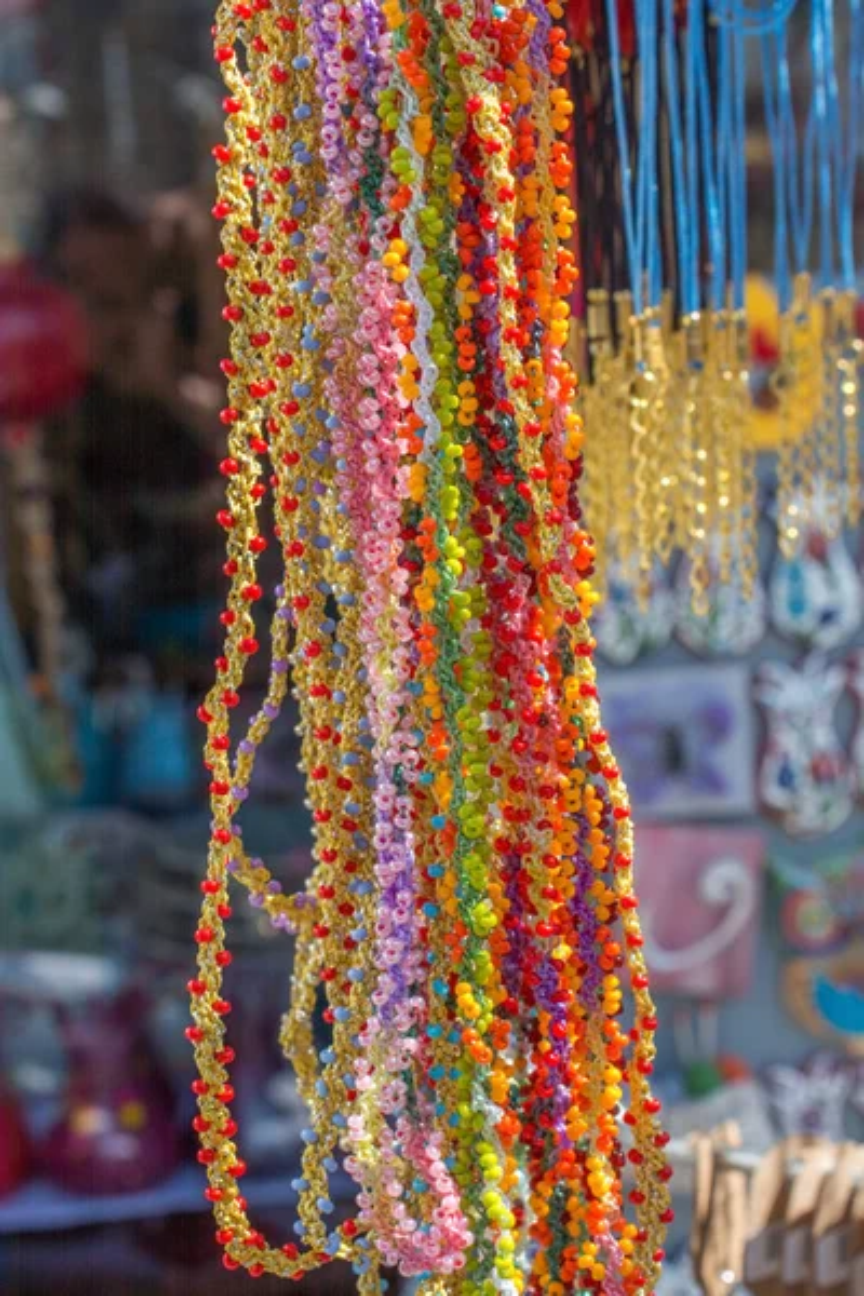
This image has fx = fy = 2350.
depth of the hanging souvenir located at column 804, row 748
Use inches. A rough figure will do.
41
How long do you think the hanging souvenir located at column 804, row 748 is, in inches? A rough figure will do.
3
